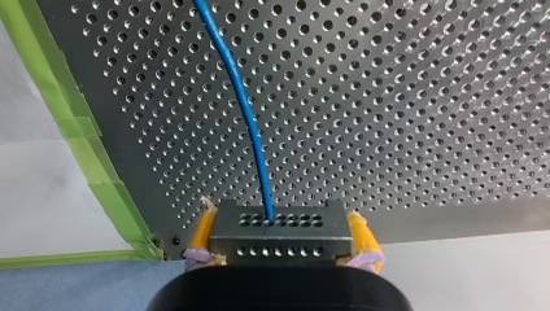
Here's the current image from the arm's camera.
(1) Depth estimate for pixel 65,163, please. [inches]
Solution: The camera is 17.8in from pixel 65,163.
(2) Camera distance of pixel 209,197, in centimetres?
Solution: Estimated at 47.3cm.
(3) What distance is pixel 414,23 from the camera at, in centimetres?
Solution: The depth is 33.1cm.
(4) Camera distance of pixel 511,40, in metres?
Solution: Around 0.335m.
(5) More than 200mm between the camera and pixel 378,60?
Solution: yes
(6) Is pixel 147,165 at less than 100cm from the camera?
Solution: yes
